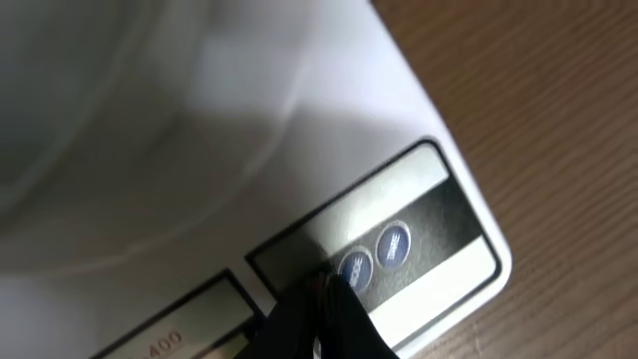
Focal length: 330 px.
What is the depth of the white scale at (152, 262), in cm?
9.9
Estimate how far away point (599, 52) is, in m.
0.129
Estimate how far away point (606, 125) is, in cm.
13.0
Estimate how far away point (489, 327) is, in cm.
12.7
